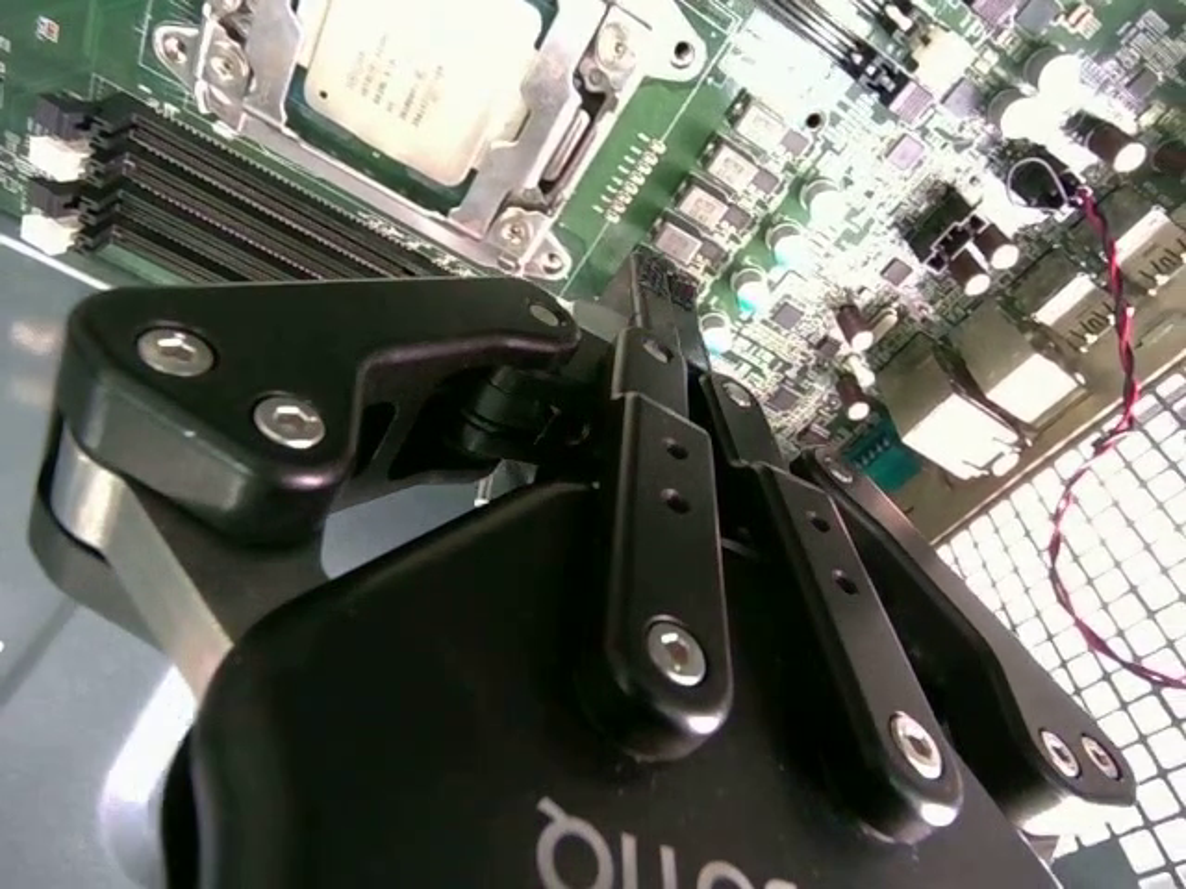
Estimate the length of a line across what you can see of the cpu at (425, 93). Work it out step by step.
True size ≈ 4.7 cm
Edges: (304, 93), (519, 93)
Apparent size = 519 - 304 = 215 px
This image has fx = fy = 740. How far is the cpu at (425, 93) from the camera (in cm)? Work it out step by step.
Distance from the camera = focal length × true size / apparent size = 740 × 4.7 / 215 = 16.2 cm
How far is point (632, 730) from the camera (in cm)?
6.5
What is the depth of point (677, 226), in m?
0.174
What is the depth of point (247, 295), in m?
0.086
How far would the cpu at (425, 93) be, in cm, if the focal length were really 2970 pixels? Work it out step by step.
Distance from the camera = focal length × true size / apparent size = 2970 × 4.7 / 215 = 64.9 cm
